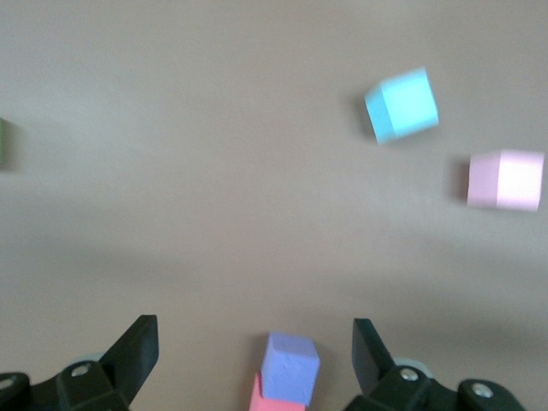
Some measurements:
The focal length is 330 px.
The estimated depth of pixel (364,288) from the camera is 46.5 centimetres.
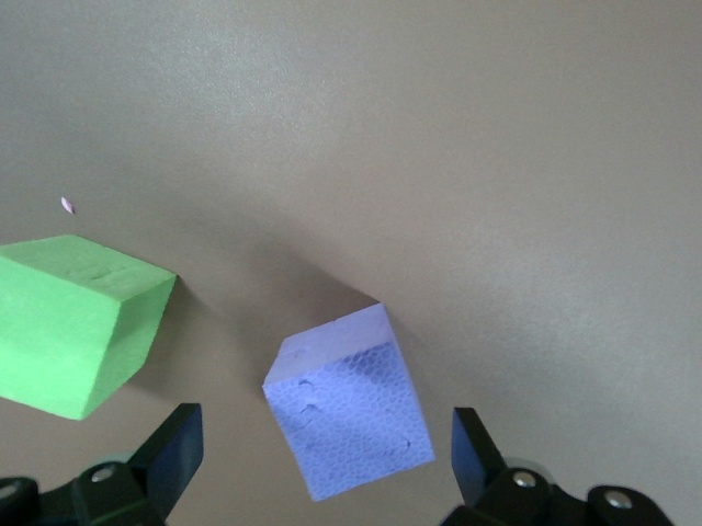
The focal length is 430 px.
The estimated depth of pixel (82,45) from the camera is 20.6 centimetres.
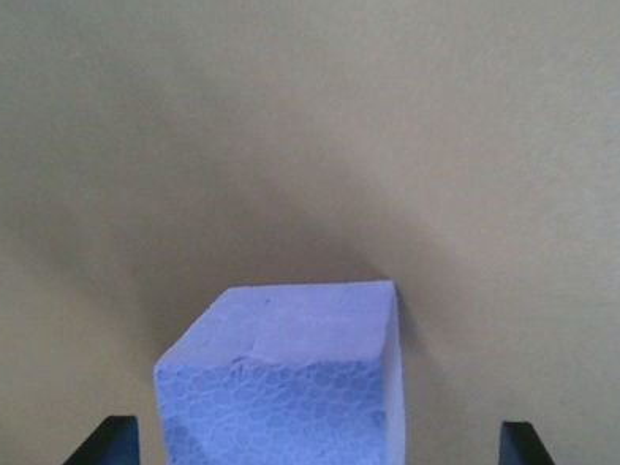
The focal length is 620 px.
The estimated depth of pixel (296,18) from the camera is 19.0 centimetres.
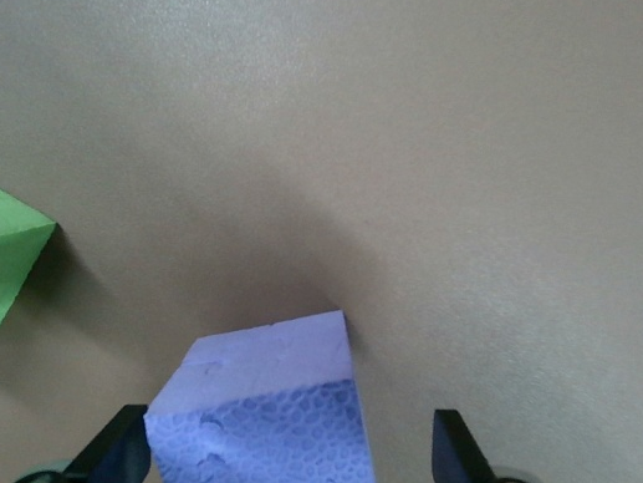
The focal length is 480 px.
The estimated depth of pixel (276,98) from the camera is 17.3 centimetres.
